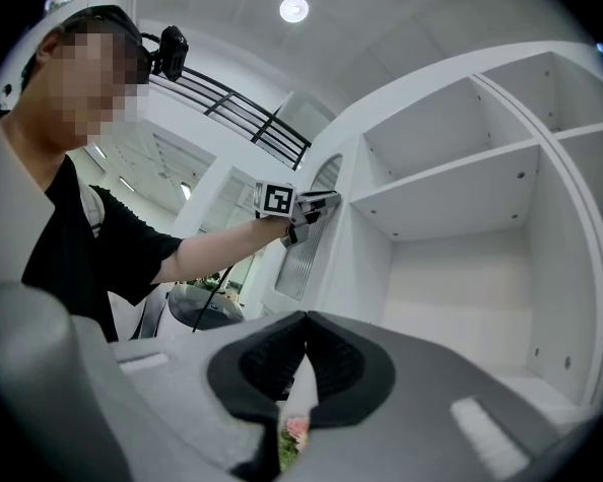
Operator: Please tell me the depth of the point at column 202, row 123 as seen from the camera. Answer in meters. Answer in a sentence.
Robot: The point at column 202, row 123 lies at roughly 1.408 m from the camera.
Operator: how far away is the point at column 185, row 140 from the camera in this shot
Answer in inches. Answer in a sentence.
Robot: Seen from the camera, the point at column 185, row 140 lies at a depth of 53.6 in.
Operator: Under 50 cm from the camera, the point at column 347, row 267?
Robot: Yep
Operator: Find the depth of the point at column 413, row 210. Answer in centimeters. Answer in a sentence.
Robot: The z-distance from the camera to the point at column 413, row 210 is 30.0 cm.
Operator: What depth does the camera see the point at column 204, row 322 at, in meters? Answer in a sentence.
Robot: The point at column 204, row 322 lies at roughly 0.720 m from the camera.
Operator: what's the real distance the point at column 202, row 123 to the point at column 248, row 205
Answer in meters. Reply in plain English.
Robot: Straight-line distance, the point at column 202, row 123 to the point at column 248, row 205: 1.610 m.
